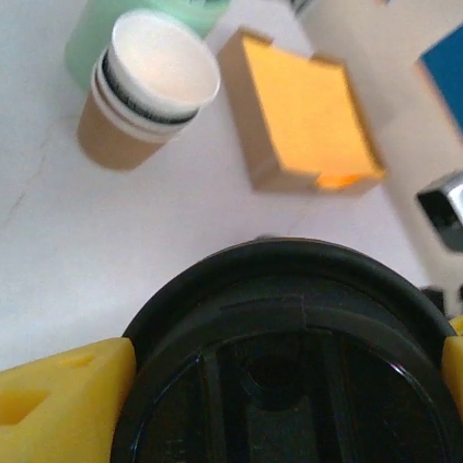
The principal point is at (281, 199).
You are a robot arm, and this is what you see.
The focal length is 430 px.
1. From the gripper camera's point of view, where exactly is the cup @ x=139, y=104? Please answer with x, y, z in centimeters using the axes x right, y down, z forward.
-10.4, -6.9, 31.3
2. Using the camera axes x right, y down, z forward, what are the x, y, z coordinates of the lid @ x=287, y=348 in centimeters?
0.1, 2.9, 8.4
